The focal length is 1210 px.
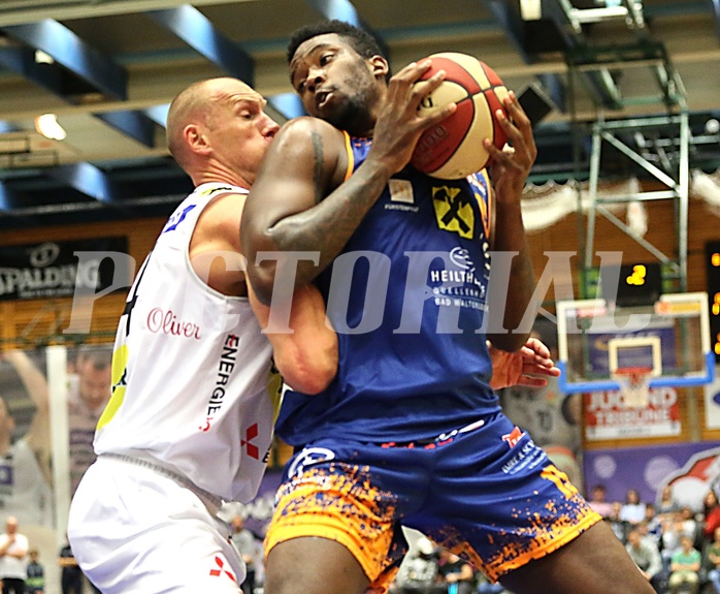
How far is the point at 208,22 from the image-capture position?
42.1 feet

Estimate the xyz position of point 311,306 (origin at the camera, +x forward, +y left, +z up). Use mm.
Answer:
(3129, 126, -24)

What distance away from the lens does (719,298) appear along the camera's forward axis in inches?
547

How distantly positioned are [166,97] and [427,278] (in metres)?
11.5

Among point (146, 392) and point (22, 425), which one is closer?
point (146, 392)

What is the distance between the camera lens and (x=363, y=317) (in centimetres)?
310

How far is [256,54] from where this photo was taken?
13.7m

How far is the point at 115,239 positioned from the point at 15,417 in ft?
14.8

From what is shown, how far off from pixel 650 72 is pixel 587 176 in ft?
8.87

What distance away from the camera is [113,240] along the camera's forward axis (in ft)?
66.9

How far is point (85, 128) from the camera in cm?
1580

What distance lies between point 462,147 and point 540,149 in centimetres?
1600

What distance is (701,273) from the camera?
1850cm

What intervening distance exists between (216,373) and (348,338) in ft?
1.64

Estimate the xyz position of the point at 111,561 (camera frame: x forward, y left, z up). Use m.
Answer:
(3.28, 0.67, -0.71)

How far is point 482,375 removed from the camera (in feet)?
10.6

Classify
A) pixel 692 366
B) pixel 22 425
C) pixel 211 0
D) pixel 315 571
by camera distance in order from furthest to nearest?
pixel 22 425 > pixel 692 366 > pixel 211 0 > pixel 315 571

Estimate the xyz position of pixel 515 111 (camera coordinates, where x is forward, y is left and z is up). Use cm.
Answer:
(327, -42, 50)

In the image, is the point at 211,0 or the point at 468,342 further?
the point at 211,0

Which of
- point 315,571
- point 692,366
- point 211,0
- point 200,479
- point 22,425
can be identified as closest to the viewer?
point 315,571

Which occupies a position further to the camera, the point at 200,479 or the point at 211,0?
the point at 211,0

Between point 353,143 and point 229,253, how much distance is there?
1.59 ft

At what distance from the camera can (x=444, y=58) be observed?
321 centimetres
